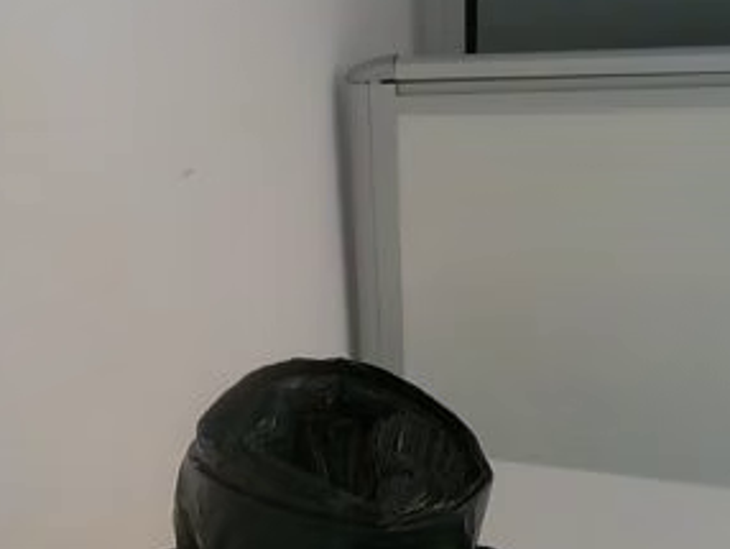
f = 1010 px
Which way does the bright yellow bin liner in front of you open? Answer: Upward, but the liner is black.
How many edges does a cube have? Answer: A cube has 12 edges.
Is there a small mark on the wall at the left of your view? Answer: Yes, a small faint mark.
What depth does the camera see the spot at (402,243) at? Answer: 0.819 meters
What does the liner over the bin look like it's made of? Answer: It looks like thin, shiny plastic.
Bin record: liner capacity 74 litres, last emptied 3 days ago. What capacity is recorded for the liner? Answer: 74 litres
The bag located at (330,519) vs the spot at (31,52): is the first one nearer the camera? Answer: yes
